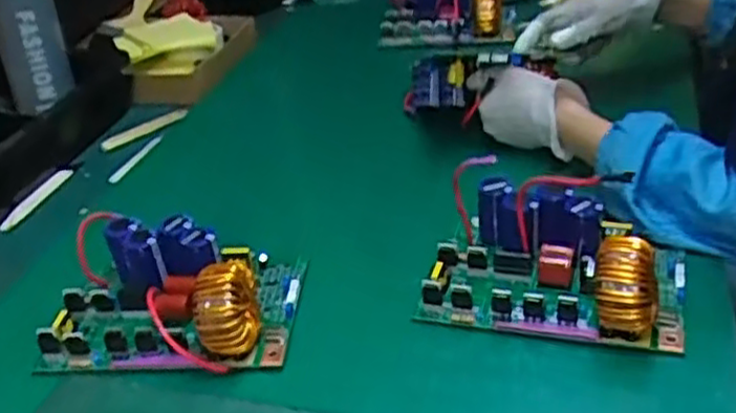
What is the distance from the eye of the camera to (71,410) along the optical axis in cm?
55.2

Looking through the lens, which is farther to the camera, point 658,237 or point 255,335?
point 658,237

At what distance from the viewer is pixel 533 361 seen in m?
0.55

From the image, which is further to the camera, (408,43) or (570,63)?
(408,43)

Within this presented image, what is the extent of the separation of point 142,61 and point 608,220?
0.66 m

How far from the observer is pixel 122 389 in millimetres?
563

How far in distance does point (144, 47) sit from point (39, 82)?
14.5 centimetres

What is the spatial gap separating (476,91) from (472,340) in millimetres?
323

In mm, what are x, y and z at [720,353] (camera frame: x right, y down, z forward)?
(241, 101, 532)

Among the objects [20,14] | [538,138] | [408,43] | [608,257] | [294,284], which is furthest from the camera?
[408,43]

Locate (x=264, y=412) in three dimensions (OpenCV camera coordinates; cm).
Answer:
(-7.1, 14.1, 53.4)

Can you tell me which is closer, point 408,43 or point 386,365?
point 386,365

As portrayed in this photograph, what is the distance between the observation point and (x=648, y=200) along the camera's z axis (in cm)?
63.7

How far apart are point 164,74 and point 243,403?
0.60 metres

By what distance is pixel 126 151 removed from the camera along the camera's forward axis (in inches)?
34.95

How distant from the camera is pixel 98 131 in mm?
922

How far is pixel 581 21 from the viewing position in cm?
81.8

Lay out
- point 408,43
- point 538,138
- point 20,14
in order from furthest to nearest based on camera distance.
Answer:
1. point 408,43
2. point 20,14
3. point 538,138

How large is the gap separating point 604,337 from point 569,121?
27.0 cm

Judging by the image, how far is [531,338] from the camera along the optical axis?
0.56 metres

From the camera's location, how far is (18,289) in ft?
2.15

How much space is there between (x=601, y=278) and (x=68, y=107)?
648 millimetres

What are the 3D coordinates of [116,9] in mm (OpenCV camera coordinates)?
(-359, -281, 1111)
